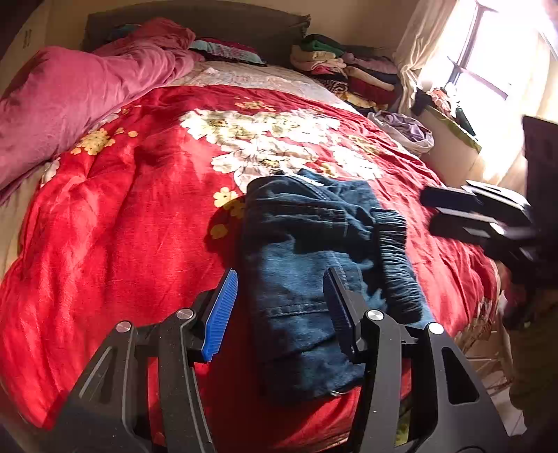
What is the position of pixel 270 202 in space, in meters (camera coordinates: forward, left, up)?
(0.186, 0.007, 0.017)

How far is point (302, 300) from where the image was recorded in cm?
13.9

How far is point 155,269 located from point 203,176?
0.411 feet

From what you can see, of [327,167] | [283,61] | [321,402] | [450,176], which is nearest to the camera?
[321,402]

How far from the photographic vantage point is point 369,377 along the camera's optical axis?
0.158ft

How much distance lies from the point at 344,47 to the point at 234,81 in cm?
139.3

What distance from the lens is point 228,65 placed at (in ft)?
3.521

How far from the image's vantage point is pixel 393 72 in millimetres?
1422

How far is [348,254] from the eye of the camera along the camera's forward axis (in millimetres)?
173

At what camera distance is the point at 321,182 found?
0.884ft

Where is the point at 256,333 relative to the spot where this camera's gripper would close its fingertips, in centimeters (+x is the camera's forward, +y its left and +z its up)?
(0.2, 1.4, -4.1)

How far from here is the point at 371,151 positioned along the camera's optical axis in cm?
45.5

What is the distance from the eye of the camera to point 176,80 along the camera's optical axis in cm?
63.0

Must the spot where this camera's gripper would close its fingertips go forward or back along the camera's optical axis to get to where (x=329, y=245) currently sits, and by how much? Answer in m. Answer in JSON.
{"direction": "forward", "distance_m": 0.045}

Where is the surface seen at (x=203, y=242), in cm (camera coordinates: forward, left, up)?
(18.4, 6.7, -1.8)

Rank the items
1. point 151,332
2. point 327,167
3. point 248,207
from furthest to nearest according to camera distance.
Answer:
1. point 327,167
2. point 248,207
3. point 151,332

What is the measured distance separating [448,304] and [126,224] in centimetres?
39.6

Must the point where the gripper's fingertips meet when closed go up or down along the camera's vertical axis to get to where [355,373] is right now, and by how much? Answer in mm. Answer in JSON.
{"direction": "down", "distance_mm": 58}

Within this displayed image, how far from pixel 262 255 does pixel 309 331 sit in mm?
69

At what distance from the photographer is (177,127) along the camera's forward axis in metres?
0.277

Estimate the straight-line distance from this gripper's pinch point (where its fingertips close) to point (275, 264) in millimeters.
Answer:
31

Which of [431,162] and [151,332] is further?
[431,162]

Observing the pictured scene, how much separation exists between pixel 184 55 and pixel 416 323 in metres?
1.280

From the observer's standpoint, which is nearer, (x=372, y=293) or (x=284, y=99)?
(x=372, y=293)

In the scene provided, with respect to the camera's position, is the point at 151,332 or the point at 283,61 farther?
the point at 283,61

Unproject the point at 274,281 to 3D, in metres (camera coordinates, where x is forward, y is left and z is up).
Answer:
(0.151, 0.003, -0.043)

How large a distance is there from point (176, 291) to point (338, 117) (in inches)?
25.19
